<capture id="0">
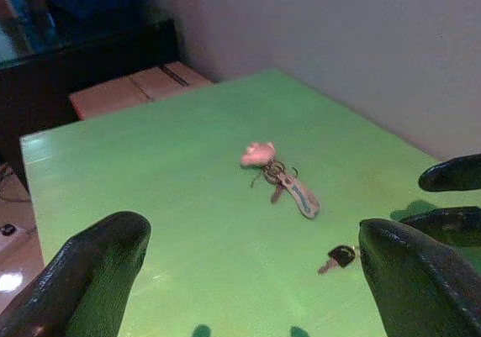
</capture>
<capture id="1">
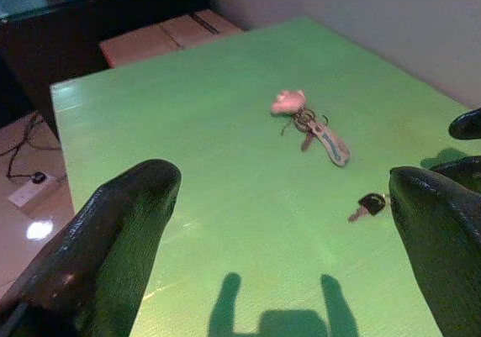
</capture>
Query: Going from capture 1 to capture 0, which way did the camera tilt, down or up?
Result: up
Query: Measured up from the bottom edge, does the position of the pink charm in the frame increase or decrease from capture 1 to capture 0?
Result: decrease
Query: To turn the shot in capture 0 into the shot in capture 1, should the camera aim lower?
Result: yes
